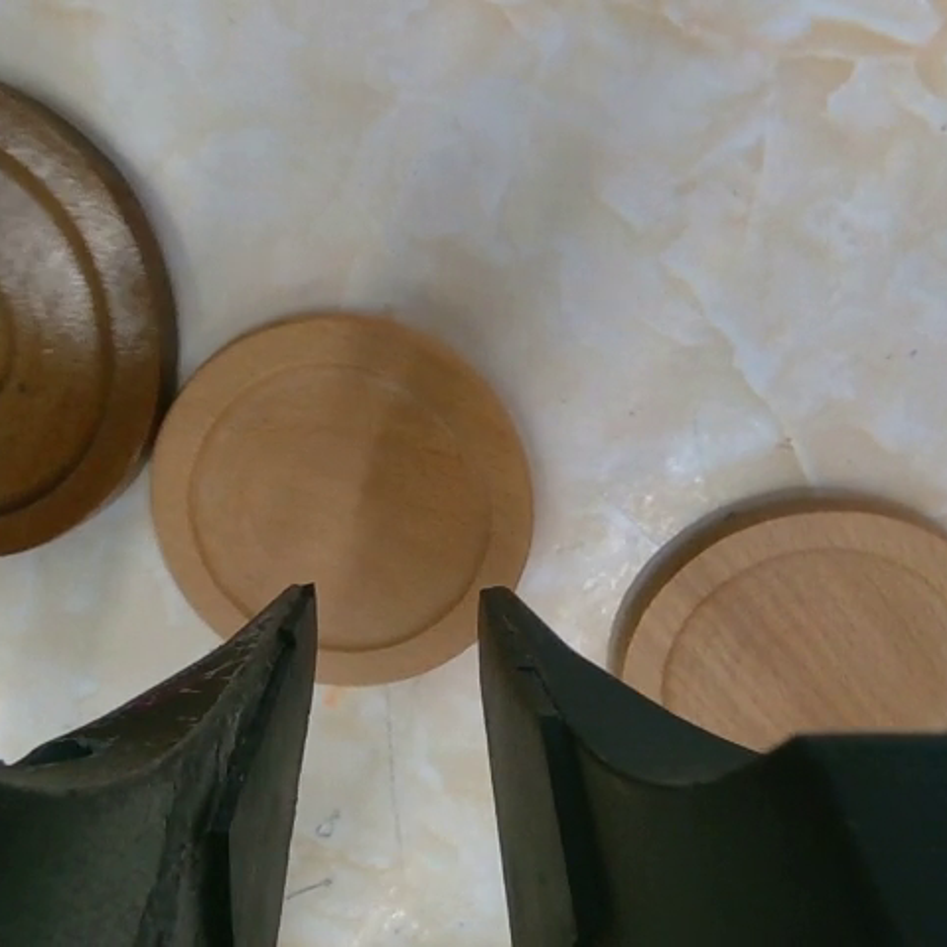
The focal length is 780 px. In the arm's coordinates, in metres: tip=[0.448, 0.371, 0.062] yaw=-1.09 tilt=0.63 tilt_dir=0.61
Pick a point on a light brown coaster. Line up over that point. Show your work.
Light brown coaster: pixel (334, 454)
Spot straight below the gripper: (410, 536)
Error right in the image ~ -0.018 m
Error up in the image ~ 0.018 m
Image right, in the arm's axes = (cos(yaw), sin(yaw)) = (cos(-1.09), sin(-1.09)) = (0.462, -0.887)
Image up, in the arm's axes = (-sin(yaw), cos(yaw)) = (0.887, 0.462)
Move = error right * image right + error up * image up = -0.018 * (0.462, -0.887) + 0.018 * (0.887, 0.462) = (0.008, 0.024) m
Goal = tip + move = (0.448, 0.371) + (0.008, 0.024) = (0.456, 0.395) m
Distance to move = sqrt(0.008**2 + 0.024**2) = 0.025 m
Lined up already (within 0.02 m)? 0.025 >= 0.02, so no
